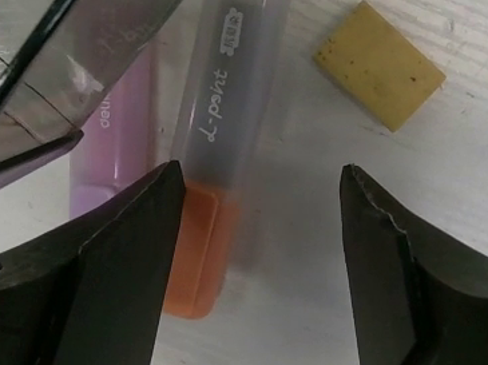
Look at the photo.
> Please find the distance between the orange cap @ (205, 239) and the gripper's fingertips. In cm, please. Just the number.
2.5
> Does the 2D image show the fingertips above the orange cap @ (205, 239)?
Yes
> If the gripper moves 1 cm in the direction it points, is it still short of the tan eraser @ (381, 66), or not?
Yes
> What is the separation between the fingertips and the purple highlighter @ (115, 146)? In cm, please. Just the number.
4.5
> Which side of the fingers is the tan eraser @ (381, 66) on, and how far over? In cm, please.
right by 3.4
